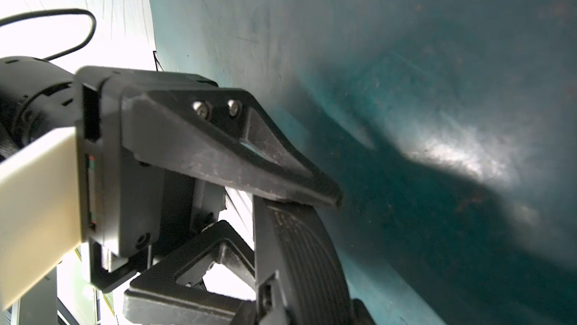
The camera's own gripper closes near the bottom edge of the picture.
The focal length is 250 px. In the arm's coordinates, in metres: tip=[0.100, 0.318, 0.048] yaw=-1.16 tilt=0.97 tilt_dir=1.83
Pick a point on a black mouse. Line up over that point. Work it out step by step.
Black mouse: at (302, 264)
Going straight down, the gripper lands at: (370, 271)
Error right in the image: about 0.010 m (measured parallel to the ground, though from here the point appears left of the landing spot)
Error up in the image: about 0.030 m
Image right, in the arm's axes = (cos(yaw), sin(yaw)) = (cos(-1.16), sin(-1.16)) = (0.399, -0.917)
Image up, in the arm's axes = (-sin(yaw), cos(yaw)) = (0.917, 0.399)
Move = error right * image right + error up * image up = 0.010 * (0.399, -0.917) + 0.030 * (0.917, 0.399) = (0.032, 0.003) m
Goal = tip + move = (0.100, 0.318) + (0.032, 0.003) = (0.132, 0.321) m
Distance to move = sqrt(0.032^2 + 0.003^2) = 0.032 m
Lined up already (within 0.02 m)? 0.032 >= 0.02, so no
